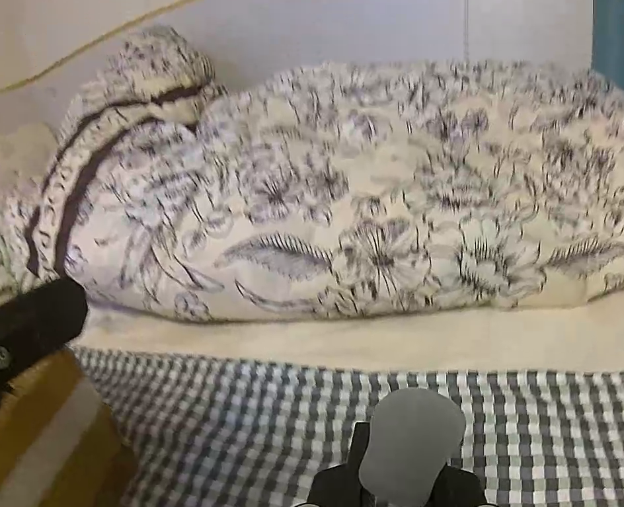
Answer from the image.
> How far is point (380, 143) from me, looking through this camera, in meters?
I'd say 0.550 m.
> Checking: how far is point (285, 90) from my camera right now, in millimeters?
About 632 mm.
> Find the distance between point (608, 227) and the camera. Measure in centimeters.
Depth: 39.5 cm.
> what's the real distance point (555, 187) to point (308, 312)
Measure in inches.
Straight line: 12.9 in.
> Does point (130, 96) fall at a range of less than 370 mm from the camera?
No.
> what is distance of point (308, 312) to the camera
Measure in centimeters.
Around 46.0 cm.
